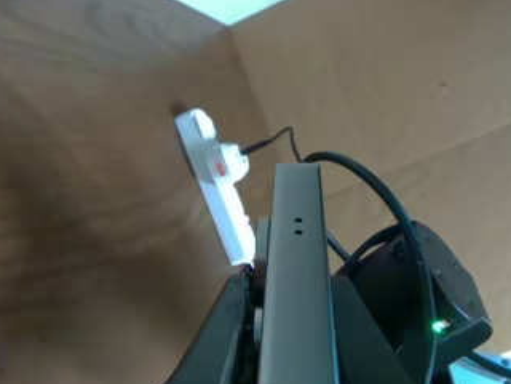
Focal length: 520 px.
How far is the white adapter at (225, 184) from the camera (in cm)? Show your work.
Physical size ≈ 5.4 cm
Endpoints: (203, 193), (243, 177)
Apparent size = √((243 − 203)² + (193 − 177)²) = 43 px
Distance = focal length × physical size ÷ apparent size = 520 × 5.4 ÷ 43 = 65.3 cm
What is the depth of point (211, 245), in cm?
63.2
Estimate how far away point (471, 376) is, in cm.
32.1
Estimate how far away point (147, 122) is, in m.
0.60
